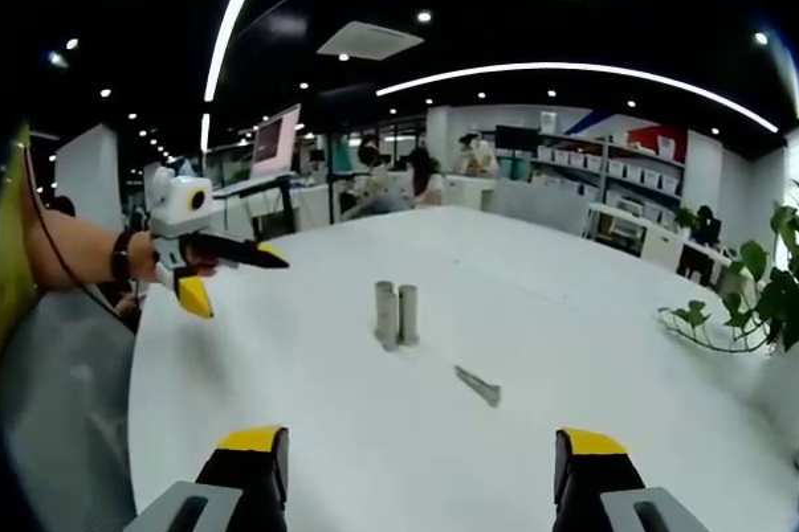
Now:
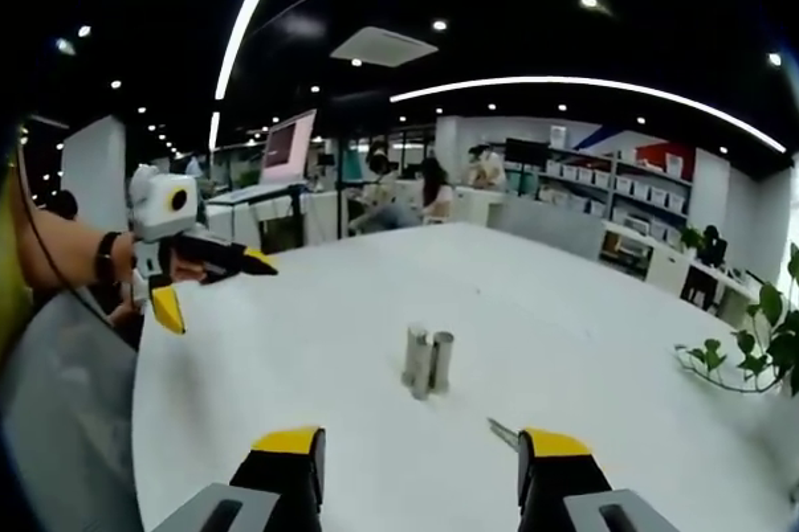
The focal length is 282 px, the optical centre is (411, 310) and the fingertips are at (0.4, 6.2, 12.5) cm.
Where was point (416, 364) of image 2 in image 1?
[386, 316]
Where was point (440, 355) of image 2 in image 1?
[406, 305]
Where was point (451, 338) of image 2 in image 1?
[415, 288]
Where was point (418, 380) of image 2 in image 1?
[388, 332]
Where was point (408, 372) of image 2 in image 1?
[380, 327]
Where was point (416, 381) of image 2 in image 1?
[386, 334]
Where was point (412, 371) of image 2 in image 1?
[383, 325]
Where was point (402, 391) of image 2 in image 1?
[376, 346]
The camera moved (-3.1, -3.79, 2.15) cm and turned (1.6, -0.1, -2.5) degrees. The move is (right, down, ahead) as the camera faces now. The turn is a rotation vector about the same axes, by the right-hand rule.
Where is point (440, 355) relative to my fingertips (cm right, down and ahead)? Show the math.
Match in image 1: (406, 305)
Lens distortion: small
Without the rotation = (406, 305) rotated by (-1.6, 0.1, 2.5) degrees = (407, 313)
Parallax in y = 313 - 355 = -42 px
Pixels from centre = 313 - 310 = 3 px
Depth = (focal length × move down - pixels from centre × move ahead) / parallax = (282 × (-3.79) - 3 × 2.15) / (-42) = (-1068.78 - 6.45) / (-42) = -1075.23 / (-42) = 25.6 cm
Right of the camera = (x - centre x) × depth / focal length = (440 - 411) × 25.6 / 282 = 2.6 cm
Down from the camera = (y - centre y) × depth / focal length = (355 - 310) × 25.6 / 282 = 4.1 cm
From the fingertips = (right, down, depth) - fingertips = (2.6, 4.1, 25.6) - (0.4, 6.2, 12.5) = (2.2, -2.1, 13.1) cm
Between the fingers? no
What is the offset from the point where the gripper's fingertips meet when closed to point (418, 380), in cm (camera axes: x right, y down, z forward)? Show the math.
Match in image 1: (388, 332)
Lens distortion: small
Without the rotation = (388, 332) rotated by (-1.6, 0.1, 2.5) degrees = (387, 339)
Parallax in y = 339 - 380 = -41 px
Pixels from centre = 339 - 310 = 29 px
Depth = (focal length × move down - pixels from centre × move ahead) / parallax = (282 × (-3.79) - 29 × 2.15) / (-41) = (-1068.78 - 62.35) / (-41) = -1131.13 / (-41) = 27.6 cm
Right of the camera = (x - centre x) × depth / focal length = (418 - 411) × 27.6 / 282 = 0.7 cm
Down from the camera = (y - centre y) × depth / focal length = (380 - 310) × 27.6 / 282 = 6.9 cm
From the fingertips = (right, down, depth) - fingertips = (0.7, 6.9, 27.6) - (0.4, 6.2, 12.5) = (0.3, 0.7, 15.1) cm
Between the fingers? no
